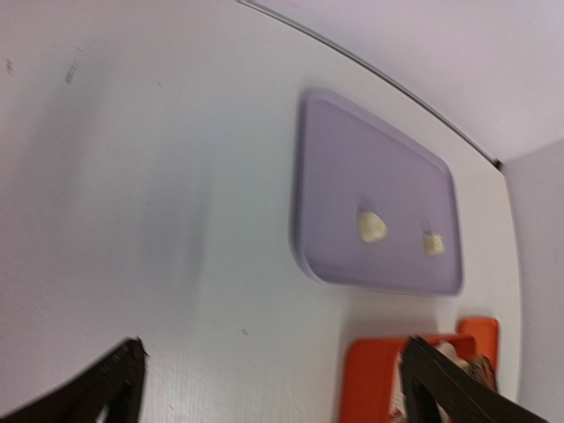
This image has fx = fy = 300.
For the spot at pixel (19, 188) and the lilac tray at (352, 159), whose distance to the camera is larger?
The lilac tray at (352, 159)
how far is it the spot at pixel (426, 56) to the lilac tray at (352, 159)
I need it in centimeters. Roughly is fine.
About 28cm
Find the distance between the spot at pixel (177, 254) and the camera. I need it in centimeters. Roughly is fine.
About 21cm
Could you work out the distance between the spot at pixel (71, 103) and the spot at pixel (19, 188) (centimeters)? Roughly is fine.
About 8cm
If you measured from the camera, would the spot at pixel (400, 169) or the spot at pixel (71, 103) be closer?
The spot at pixel (71, 103)
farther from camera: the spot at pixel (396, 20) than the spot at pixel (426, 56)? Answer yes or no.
No
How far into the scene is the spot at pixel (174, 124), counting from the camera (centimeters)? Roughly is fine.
About 24cm
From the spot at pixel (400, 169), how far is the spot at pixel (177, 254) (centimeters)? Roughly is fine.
About 31cm
